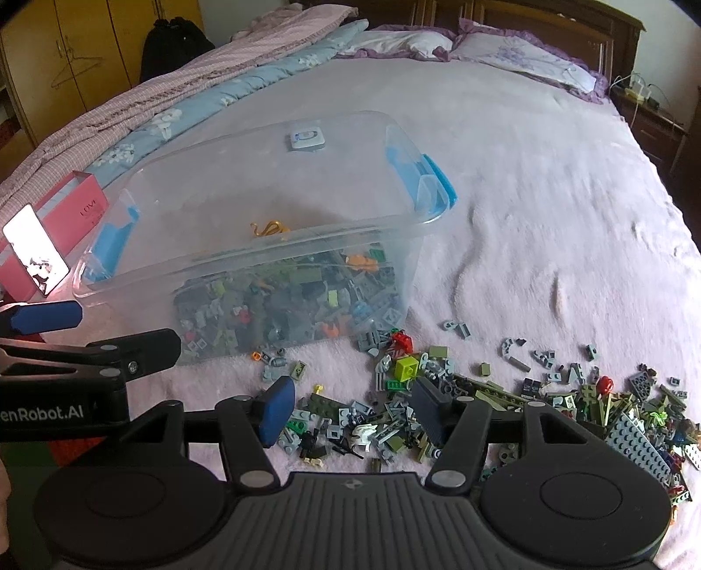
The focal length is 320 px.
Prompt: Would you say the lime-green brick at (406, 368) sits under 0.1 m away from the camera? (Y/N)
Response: N

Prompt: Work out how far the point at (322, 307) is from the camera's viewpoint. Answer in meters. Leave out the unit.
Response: 0.258

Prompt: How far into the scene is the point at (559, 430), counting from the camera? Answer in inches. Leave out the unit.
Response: 2.7

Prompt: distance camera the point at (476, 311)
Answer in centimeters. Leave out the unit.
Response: 30.7

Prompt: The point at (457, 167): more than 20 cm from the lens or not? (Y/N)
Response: Y

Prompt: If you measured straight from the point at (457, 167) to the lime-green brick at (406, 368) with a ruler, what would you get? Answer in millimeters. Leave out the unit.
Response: 372

